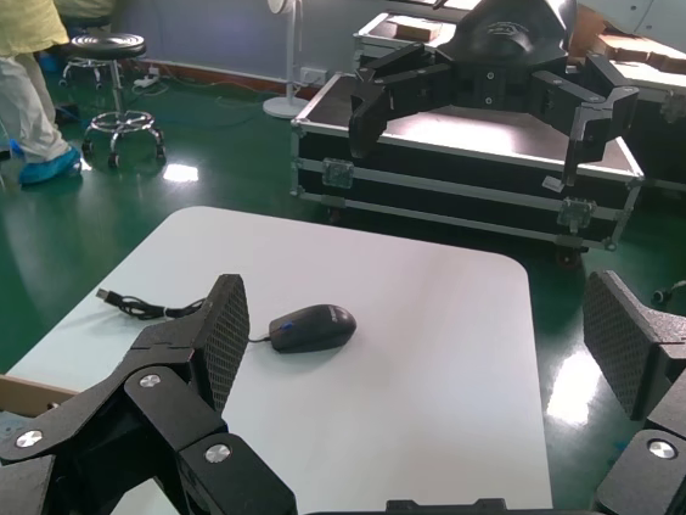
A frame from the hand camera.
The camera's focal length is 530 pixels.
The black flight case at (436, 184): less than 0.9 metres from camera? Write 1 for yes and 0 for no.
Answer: 0
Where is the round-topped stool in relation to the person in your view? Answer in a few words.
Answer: Next to the person
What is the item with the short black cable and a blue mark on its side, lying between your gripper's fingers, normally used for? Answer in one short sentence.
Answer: It is used to move the pointer and click on things on a computer.
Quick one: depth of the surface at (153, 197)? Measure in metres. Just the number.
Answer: 2.42
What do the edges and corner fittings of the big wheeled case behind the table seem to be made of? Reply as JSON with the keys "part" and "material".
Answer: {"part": "case edges and corner fittings", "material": "metal"}
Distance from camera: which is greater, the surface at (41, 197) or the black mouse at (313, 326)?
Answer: surface at (41, 197)
